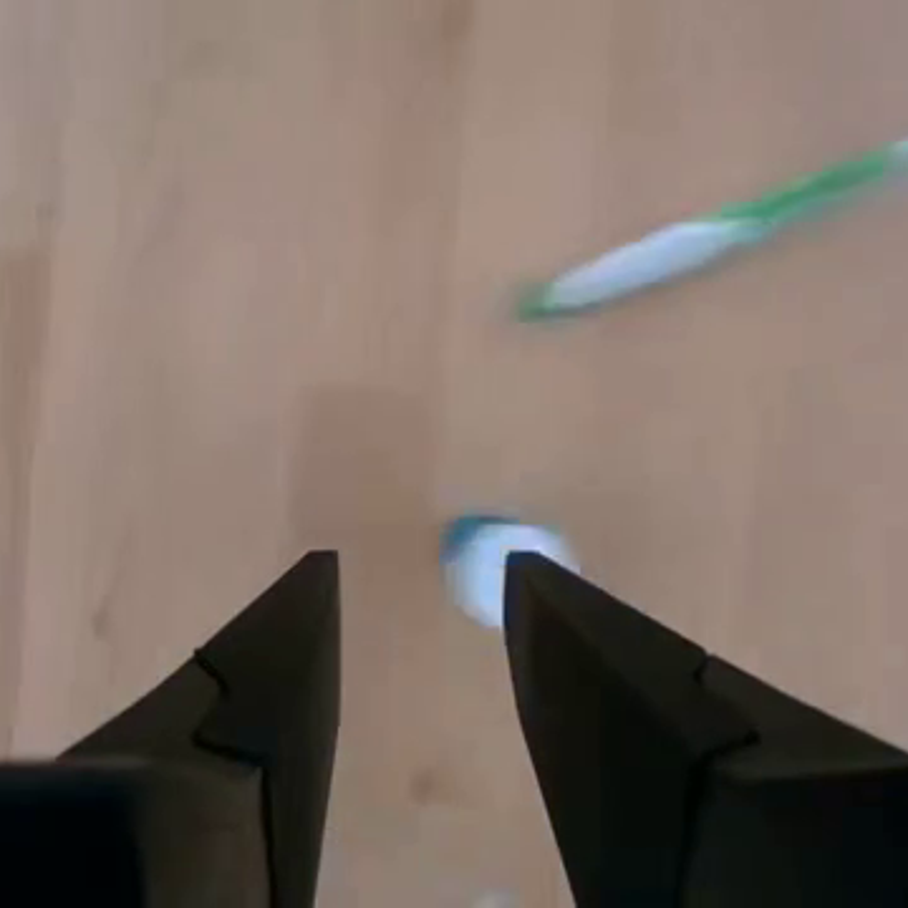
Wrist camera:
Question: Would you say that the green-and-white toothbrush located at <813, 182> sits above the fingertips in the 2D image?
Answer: Yes

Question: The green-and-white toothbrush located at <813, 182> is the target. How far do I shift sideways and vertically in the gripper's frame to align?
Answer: Right by 12.5 centimetres and up by 4.5 centimetres

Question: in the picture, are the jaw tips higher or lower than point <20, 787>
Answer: Higher

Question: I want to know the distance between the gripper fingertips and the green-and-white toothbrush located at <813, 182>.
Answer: Roughly 20.6 centimetres

